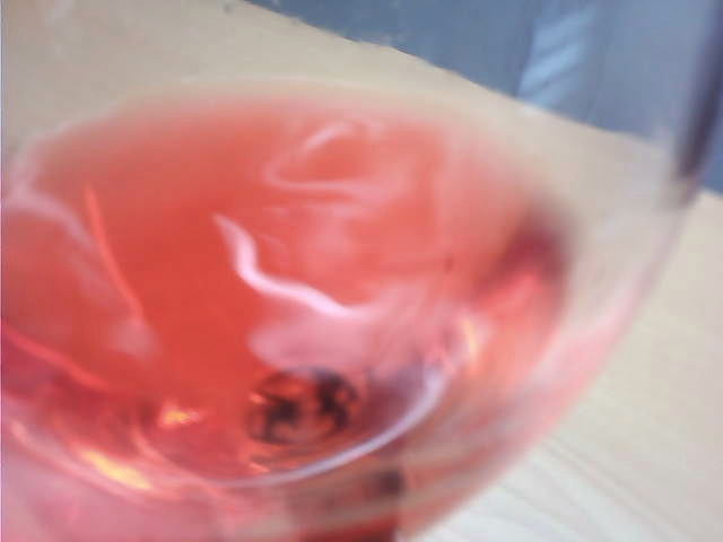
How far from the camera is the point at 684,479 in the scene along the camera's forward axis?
25.9cm

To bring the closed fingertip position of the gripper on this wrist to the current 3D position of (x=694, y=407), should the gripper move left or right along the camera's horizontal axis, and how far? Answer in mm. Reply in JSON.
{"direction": "right", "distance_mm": 194}

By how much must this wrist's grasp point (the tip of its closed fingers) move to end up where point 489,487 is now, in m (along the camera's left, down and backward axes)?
(-0.066, 0.066, -0.148)

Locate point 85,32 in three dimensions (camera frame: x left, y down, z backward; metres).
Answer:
(0.308, -0.259, -0.562)

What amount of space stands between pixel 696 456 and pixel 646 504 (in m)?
0.046

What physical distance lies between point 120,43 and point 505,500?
22.45 inches

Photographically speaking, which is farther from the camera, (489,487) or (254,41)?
(254,41)

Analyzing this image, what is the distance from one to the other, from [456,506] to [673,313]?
0.211m

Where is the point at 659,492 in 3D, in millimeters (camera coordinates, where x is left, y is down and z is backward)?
(-143, 110, -253)

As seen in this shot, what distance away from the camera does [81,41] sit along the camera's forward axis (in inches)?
21.44

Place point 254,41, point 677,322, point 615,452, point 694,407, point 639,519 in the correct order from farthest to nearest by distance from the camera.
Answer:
point 254,41, point 677,322, point 694,407, point 615,452, point 639,519

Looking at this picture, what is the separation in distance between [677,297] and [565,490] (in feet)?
0.599

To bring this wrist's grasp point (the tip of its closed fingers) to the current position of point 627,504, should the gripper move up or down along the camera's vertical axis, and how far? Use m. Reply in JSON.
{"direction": "down", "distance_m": 0.075}

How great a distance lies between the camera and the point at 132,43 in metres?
0.554

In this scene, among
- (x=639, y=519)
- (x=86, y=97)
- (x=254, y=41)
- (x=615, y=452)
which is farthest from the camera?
(x=254, y=41)

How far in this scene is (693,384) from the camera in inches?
11.95

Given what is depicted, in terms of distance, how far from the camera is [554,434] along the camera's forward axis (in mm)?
268

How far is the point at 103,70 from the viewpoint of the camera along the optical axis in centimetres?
50.2

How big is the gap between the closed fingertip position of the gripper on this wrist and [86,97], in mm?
476

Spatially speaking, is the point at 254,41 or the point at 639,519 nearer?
the point at 639,519

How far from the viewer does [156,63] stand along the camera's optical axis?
52.5 centimetres

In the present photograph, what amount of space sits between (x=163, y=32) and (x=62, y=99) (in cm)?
18.2

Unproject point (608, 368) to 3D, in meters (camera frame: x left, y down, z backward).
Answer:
(-0.141, 0.058, -0.304)

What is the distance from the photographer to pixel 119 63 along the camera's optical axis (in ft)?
1.692

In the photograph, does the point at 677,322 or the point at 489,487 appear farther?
the point at 677,322

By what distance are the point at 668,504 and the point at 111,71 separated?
0.560 m

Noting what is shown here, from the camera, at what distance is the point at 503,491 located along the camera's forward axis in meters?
0.242
